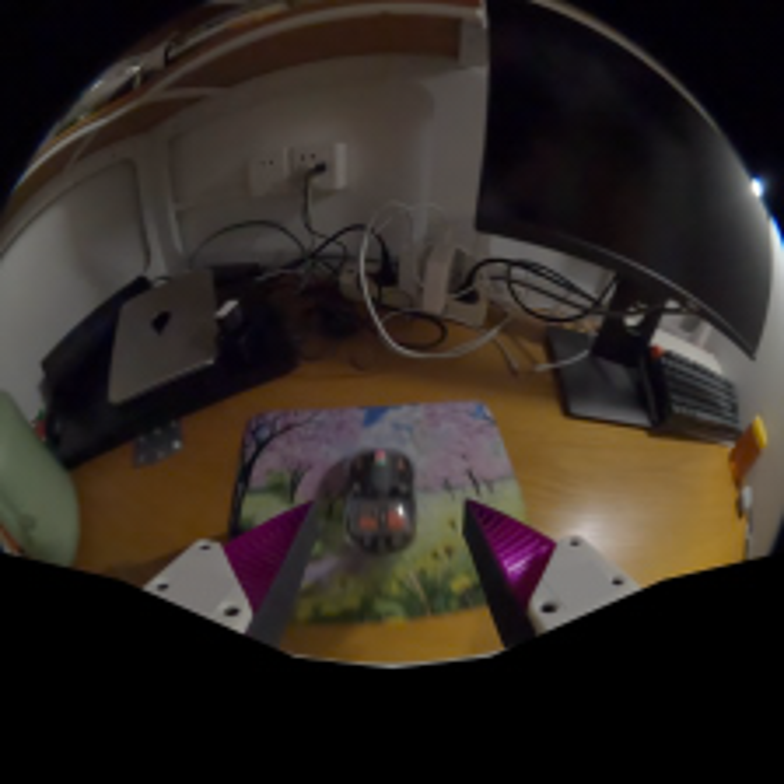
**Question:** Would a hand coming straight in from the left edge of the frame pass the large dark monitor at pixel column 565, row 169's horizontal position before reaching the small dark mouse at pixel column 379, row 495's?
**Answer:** No

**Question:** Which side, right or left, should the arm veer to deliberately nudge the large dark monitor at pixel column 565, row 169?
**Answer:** Right

